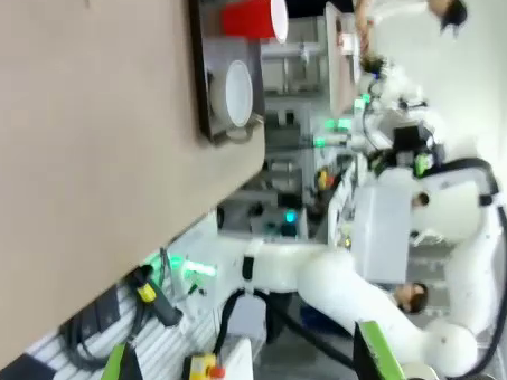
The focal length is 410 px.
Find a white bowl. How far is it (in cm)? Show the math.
Pixel: (232, 86)
Endpoints: (231, 64), (231, 124)
Size in the image = 124 - 64 = 60 px
Actual size: about 10.6 cm
Distance from the camera = focal length * actual size / size in the image = 410 * 10.6 / 60 = 72.4 cm
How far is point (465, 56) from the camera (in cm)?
341.2
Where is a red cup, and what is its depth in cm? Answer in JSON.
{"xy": [256, 18], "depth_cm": 70.0}
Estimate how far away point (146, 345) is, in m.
0.83
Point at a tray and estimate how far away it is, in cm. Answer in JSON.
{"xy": [215, 51], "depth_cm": 73.4}
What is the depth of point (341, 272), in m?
0.79
